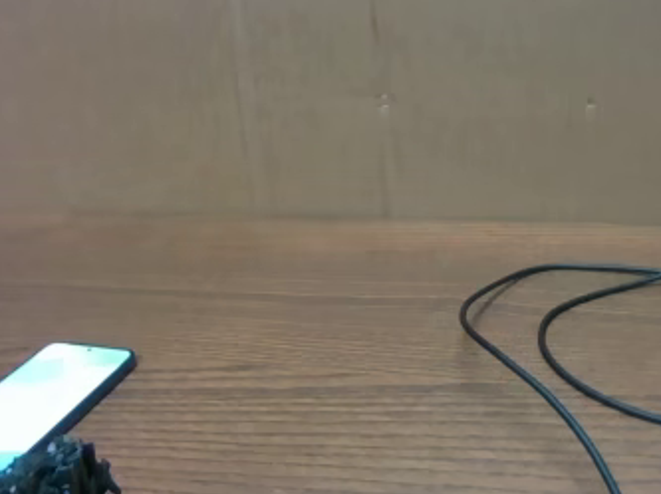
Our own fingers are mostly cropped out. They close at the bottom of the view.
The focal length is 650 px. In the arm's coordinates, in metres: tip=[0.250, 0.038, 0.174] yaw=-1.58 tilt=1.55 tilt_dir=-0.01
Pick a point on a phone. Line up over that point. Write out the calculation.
Phone: pixel (56, 385)
Going straight down, the gripper lands: below the picture
Error right in the picture ≈ -0.248 m
Error up in the picture ≈ 0.262 m
Picture right, in the arm's axes = (cos(yaw), sin(yaw)) = (cos(-1.58), sin(-1.58)) = (-0.009, -1.000)
Picture up, in the arm's axes = (-sin(yaw), cos(yaw)) = (1.000, -0.009)
Move = error right × picture right + error up × picture up = -0.248 × (-0.009, -1.000) + 0.262 × (1.000, -0.009) = (0.264, 0.246) m
Target = tip + move = (0.250, 0.038) + (0.264, 0.246) = (0.514, 0.284) m
Length of the move = √(0.264² + 0.246²) = 0.361 m
Lined up already (within 0.02 m)? 0.361 ≥ 0.02, so no
